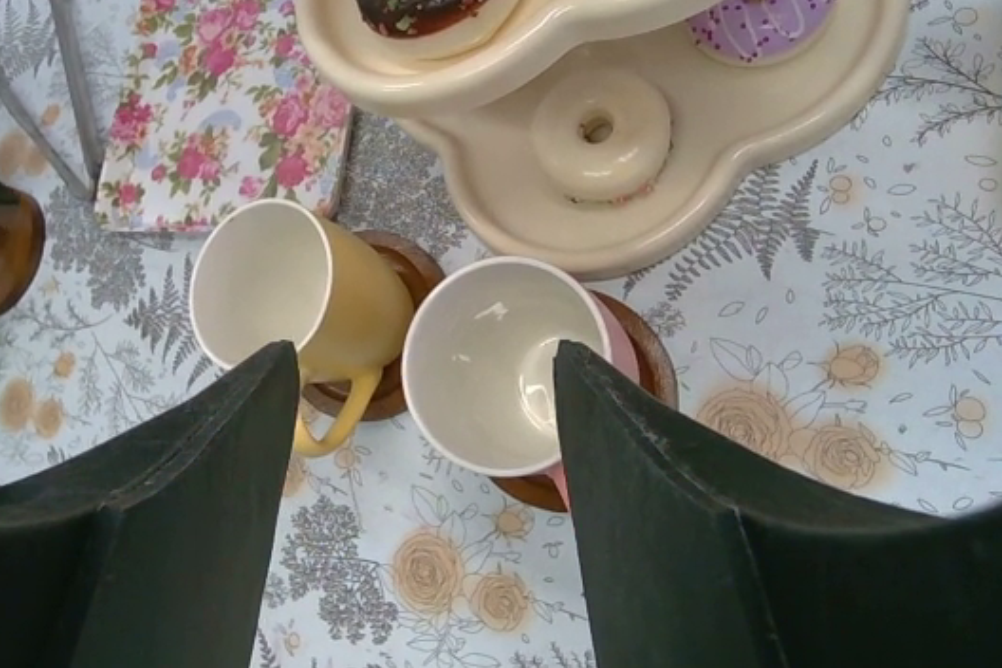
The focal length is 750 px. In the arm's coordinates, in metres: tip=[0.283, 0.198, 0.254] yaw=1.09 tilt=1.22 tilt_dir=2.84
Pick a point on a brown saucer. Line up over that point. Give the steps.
Brown saucer: at (407, 259)
Where the gripper would land: (653, 439)
Gap right in the image ~ -0.124 m
Gap up in the image ~ 0.101 m
Image right, in the arm's axes = (cos(yaw), sin(yaw)) = (cos(1.09), sin(1.09)) = (0.462, 0.887)
Image up, in the arm's axes = (-sin(yaw), cos(yaw)) = (-0.887, 0.462)
Move = gap right * image right + gap up * image up = -0.124 * (0.462, 0.887) + 0.101 * (-0.887, 0.462) = (-0.147, -0.063) m
Target = tip + move = (0.283, 0.198) + (-0.147, -0.063) = (0.136, 0.135) m
Length of the move = sqrt((-0.147)**2 + (-0.063)**2) = 0.160 m
Lined up to begin with (within 0.02 m)? 0.160 >= 0.02, so no
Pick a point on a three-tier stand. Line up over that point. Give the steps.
Three-tier stand: at (593, 27)
Where the gripper would land: (653, 439)
Gap right in the image ~ 0.018 m (as if seen from straight overhead; perspective puts the point's pixel left of the landing spot)
Gap up in the image ~ 0.127 m
Image right, in the arm's axes = (cos(yaw), sin(yaw)) = (cos(1.09), sin(1.09)) = (0.462, 0.887)
Image up, in the arm's axes = (-sin(yaw), cos(yaw)) = (-0.887, 0.462)
Move = gap right * image right + gap up * image up = 0.018 * (0.462, 0.887) + 0.127 * (-0.887, 0.462) = (-0.104, 0.075) m
Target = tip + move = (0.283, 0.198) + (-0.104, 0.075) = (0.179, 0.273) m
Length of the move = sqrt((-0.104)**2 + 0.075**2) = 0.128 m
Lined up to begin with (within 0.02 m)? 0.128 >= 0.02, so no
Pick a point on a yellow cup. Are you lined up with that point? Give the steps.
Yellow cup: at (281, 274)
Where the gripper would land: (653, 439)
Gap right in the image ~ -0.164 m
Gap up in the image ~ 0.081 m
Image right, in the arm's axes = (cos(yaw), sin(yaw)) = (cos(1.09), sin(1.09)) = (0.462, 0.887)
Image up, in the arm's axes = (-sin(yaw), cos(yaw)) = (-0.887, 0.462)
Move = gap right * image right + gap up * image up = -0.164 * (0.462, 0.887) + 0.081 * (-0.887, 0.462) = (-0.148, -0.108) m
Target = tip + move = (0.283, 0.198) + (-0.148, -0.108) = (0.135, 0.090) m
Length of the move = sqrt((-0.148)**2 + (-0.108)**2) = 0.183 m
Lined up (within 0.02 m)? 0.183 >= 0.02, so no
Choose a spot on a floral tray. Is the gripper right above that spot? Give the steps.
Floral tray: at (230, 120)
Where the gripper would land: (653, 439)
Gap right in the image ~ -0.269 m
Gap up in the image ~ 0.224 m
Image right, in the arm's axes = (cos(yaw), sin(yaw)) = (cos(1.09), sin(1.09)) = (0.462, 0.887)
Image up, in the arm's axes = (-sin(yaw), cos(yaw)) = (-0.887, 0.462)
Move = gap right * image right + gap up * image up = -0.269 * (0.462, 0.887) + 0.224 * (-0.887, 0.462) = (-0.323, -0.135) m
Target = tip + move = (0.283, 0.198) + (-0.323, -0.135) = (-0.040, 0.063) m
Length of the move = sqrt((-0.323)**2 + (-0.135)**2) = 0.350 m
Lined up (within 0.02 m)? 0.350 >= 0.02, so no
